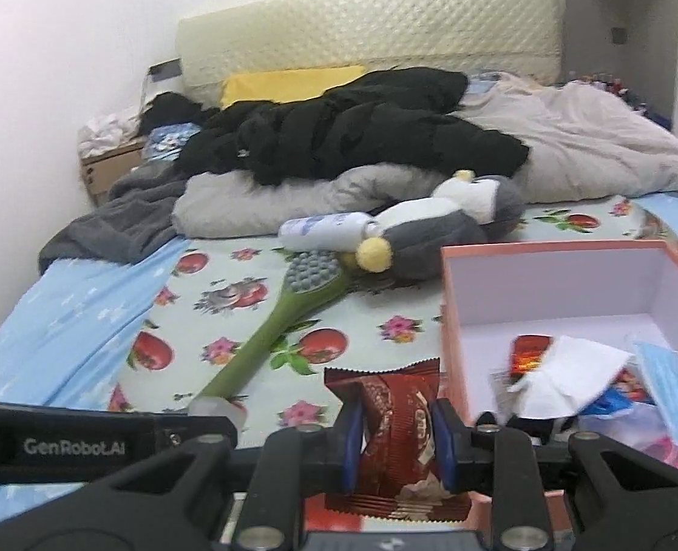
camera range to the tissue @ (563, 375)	38 centimetres.
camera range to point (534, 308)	56 centimetres.
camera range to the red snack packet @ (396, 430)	12 centimetres.
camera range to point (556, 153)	84 centimetres.
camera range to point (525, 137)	90 centimetres.
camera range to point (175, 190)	110 centimetres.
